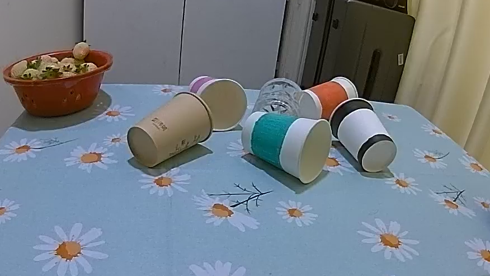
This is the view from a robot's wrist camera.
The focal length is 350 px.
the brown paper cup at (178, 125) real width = 6 cm
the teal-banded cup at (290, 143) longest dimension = 10 cm
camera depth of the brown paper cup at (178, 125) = 38 cm
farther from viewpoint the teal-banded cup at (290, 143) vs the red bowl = the red bowl
